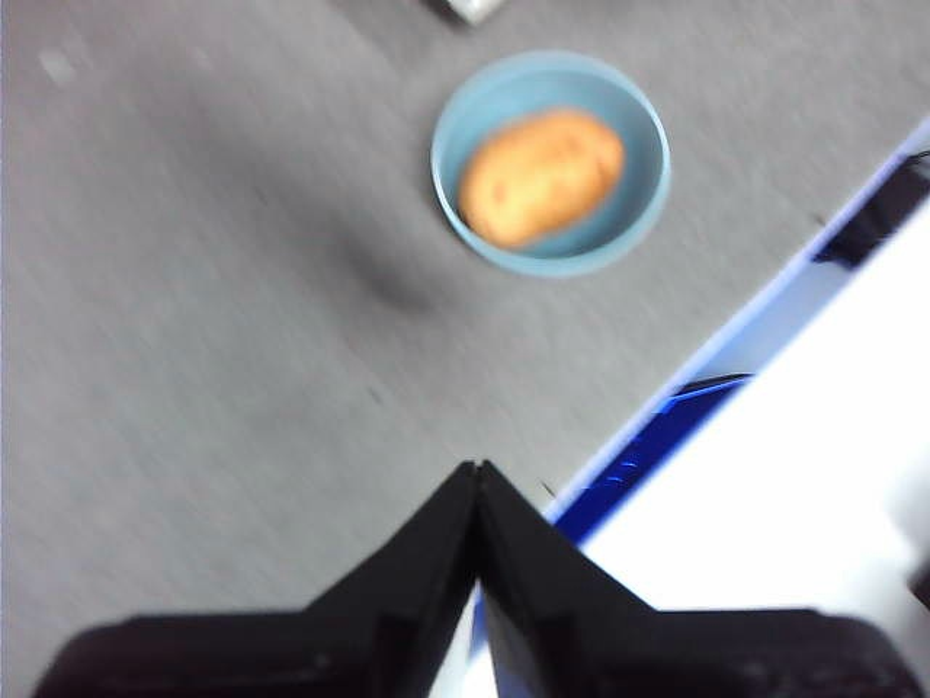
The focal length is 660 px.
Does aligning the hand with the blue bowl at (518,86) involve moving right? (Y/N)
Y.
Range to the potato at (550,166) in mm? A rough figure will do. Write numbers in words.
Three hundred forty-nine millimetres.
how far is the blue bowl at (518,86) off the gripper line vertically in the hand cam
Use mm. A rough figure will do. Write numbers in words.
Up: seventy-nine millimetres.
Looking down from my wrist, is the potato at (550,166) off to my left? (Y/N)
N.
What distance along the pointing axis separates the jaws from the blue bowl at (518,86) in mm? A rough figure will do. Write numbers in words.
Two hundred eighty millimetres.
